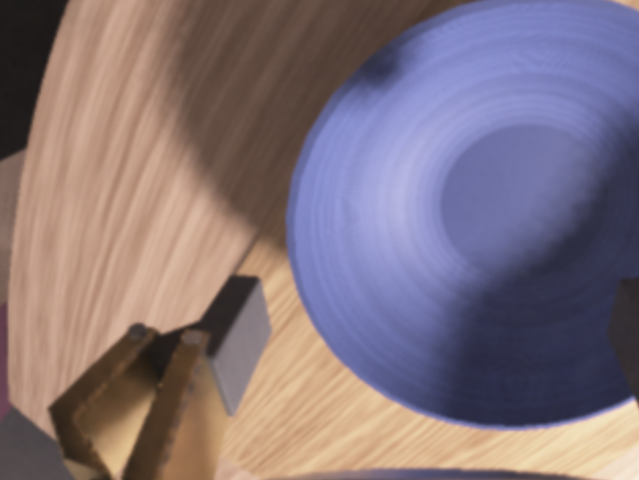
- Tell me the distance from the camera to the bowl near [521, 205]. Answer in a sentence.
- It's about 18.0cm away.
- Tell me the distance from the viewpoint to the point at [382, 286]. Tell me briefly.
- Maybe 19.6cm.
- How much more depth does the point at [221, 80] have than the point at [527, 78]? Answer in a sentence.
- The point at [221, 80] is 4.6cm farther back.
